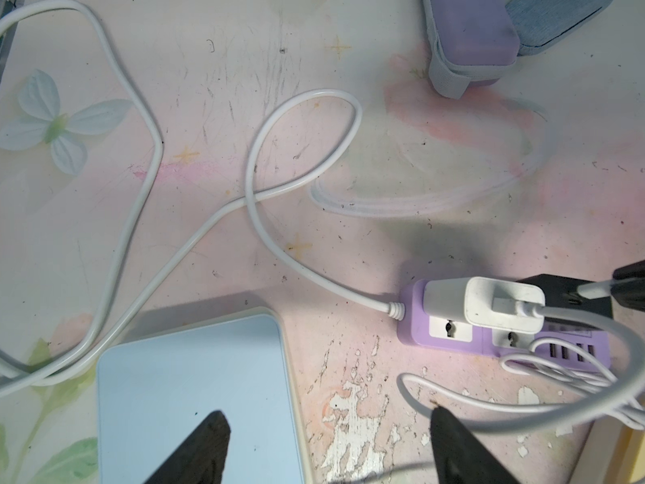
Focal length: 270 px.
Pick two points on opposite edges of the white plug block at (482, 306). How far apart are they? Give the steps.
Actual size ≈ 2.5 cm
Endpoints: (480, 325), (487, 278)
Apparent size = √((487 - 480)² + (325 - 278)²) = 48 px
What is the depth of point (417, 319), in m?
0.203
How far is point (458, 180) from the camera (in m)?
0.268
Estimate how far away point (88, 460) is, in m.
0.199
